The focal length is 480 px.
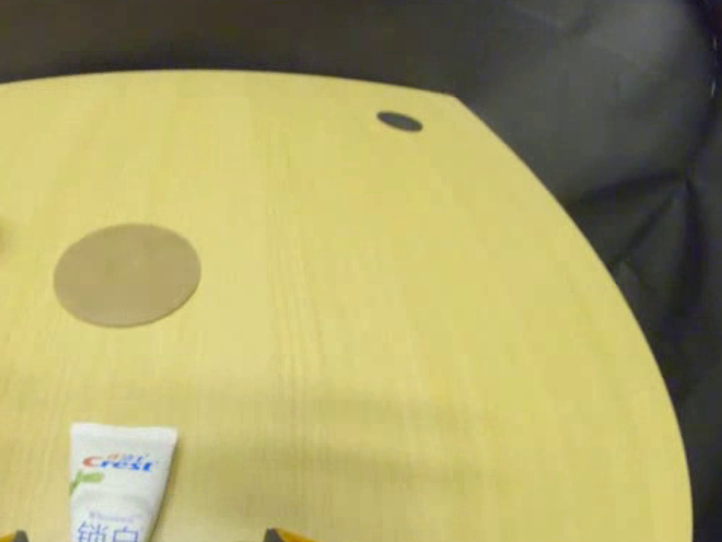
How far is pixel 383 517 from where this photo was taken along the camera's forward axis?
19.2 centimetres

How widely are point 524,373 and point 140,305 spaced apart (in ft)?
0.801

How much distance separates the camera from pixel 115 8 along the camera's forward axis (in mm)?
450

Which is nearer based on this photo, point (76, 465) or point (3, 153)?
point (76, 465)

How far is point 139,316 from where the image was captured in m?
0.238

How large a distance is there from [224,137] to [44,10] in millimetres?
340

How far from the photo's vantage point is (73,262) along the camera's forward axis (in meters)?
0.258

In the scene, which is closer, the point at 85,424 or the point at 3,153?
the point at 85,424

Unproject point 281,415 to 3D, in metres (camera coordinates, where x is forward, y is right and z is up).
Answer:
(0.218, -0.036, -0.080)

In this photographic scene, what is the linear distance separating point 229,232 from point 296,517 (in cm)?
21.5

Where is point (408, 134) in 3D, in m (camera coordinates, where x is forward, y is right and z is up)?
(0.512, 0.066, 0.170)

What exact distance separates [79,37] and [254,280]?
19.24 inches

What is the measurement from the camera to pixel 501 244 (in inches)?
15.09

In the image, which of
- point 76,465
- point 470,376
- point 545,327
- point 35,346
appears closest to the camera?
point 76,465

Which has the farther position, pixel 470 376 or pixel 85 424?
pixel 470 376

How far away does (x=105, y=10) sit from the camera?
17.65 inches

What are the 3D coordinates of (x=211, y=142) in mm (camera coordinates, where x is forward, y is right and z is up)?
(413, -130, 141)

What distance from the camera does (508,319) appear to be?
31.6 cm

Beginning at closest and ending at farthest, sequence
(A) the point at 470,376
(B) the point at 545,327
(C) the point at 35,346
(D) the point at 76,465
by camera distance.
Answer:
(D) the point at 76,465
(C) the point at 35,346
(A) the point at 470,376
(B) the point at 545,327

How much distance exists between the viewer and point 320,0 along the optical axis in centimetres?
51.2

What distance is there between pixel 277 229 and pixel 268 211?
0.92 inches

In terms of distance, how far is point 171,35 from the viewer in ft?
1.668

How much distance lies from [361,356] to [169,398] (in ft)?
0.357
